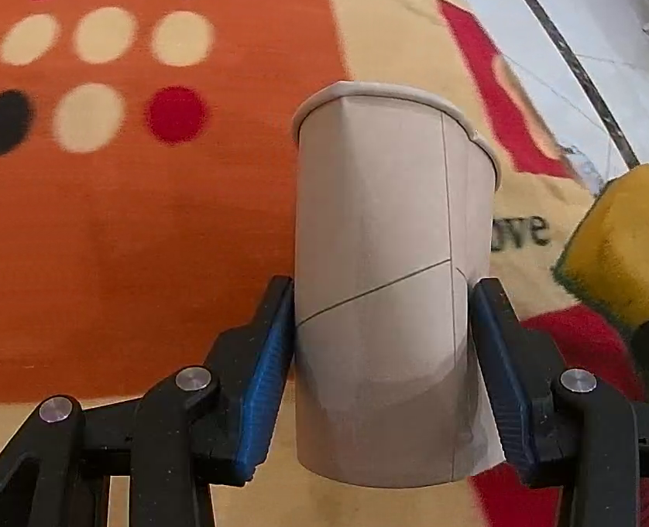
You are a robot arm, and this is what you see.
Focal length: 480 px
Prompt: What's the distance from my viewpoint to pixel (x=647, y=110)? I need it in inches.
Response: 52.4 in.

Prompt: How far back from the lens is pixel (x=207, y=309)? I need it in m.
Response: 0.170 m.

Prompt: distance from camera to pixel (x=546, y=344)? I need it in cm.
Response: 8.8 cm.

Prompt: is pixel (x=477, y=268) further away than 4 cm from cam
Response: Yes.

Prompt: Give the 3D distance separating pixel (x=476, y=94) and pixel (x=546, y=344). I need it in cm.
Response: 21.7 cm.

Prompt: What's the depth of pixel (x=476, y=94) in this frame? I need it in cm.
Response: 26.4 cm.

